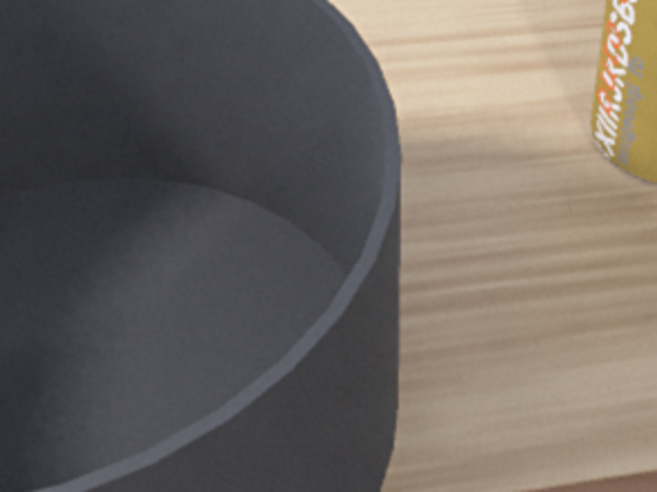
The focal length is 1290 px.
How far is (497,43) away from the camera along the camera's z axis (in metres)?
0.438

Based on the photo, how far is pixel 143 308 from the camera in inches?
14.50

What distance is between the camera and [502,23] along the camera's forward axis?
444 millimetres

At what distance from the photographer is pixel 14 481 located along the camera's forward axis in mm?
336

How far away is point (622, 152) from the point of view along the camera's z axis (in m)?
0.386

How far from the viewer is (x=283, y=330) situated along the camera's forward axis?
36.0 cm

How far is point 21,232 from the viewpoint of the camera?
1.276 ft
